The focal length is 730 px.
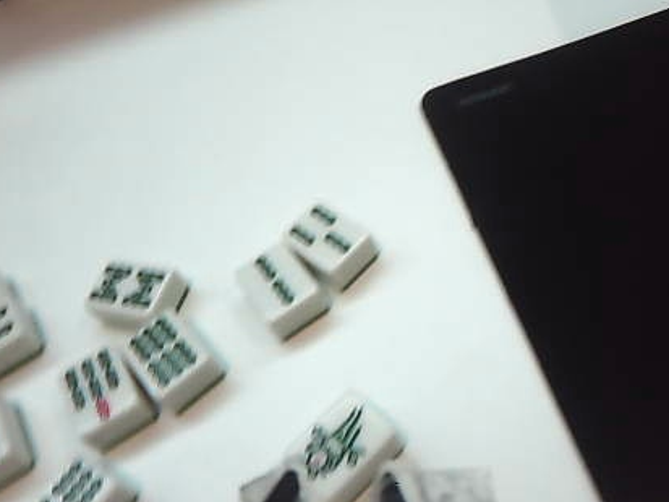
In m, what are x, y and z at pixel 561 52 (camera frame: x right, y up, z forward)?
(0.147, 0.129, 0.460)

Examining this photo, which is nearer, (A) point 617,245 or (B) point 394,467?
(B) point 394,467

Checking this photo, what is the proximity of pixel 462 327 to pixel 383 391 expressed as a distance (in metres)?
0.051

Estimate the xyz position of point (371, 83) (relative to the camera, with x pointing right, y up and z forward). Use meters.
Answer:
(0.025, 0.114, 0.492)

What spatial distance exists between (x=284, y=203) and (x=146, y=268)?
8.8 cm

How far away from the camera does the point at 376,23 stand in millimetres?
527

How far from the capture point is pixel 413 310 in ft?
1.264

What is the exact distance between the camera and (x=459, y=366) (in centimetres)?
36.0

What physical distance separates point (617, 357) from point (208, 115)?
31.7 cm

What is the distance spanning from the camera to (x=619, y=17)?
46.9 centimetres

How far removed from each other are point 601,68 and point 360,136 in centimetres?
15.8

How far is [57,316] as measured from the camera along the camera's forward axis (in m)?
0.446

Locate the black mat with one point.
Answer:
(606, 256)

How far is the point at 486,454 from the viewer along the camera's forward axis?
33.3 centimetres

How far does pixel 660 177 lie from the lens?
38.8cm

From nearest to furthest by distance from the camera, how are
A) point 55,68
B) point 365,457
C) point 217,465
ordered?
point 365,457 → point 217,465 → point 55,68

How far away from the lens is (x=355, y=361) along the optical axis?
37.8 centimetres

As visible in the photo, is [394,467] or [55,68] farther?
[55,68]
